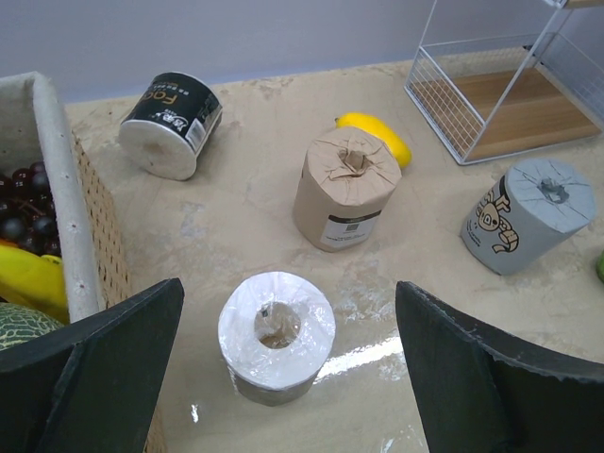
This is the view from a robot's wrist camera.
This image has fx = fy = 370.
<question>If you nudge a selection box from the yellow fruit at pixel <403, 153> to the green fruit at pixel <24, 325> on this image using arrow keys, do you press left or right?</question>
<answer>left</answer>
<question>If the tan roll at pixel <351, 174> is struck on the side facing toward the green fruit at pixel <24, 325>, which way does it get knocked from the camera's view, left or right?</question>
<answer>right</answer>
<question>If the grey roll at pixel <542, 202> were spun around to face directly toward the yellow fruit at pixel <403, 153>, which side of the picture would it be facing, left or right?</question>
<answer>left</answer>
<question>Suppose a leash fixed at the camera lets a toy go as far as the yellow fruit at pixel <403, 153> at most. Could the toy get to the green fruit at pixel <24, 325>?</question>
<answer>yes</answer>
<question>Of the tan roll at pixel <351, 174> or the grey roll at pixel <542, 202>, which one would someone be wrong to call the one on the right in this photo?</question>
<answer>the tan roll</answer>
